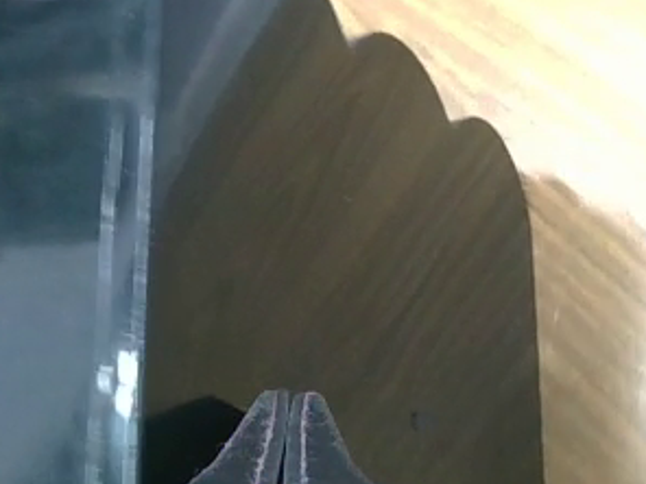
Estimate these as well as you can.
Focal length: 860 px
The camera sees pixel (572,221) at a depth of 29.1 cm.
The additional distance from the camera to pixel (289,31), beyond pixel (180,59), is 2.6 cm.
Measured from the camera, pixel (457,162) is 24.7 cm away.
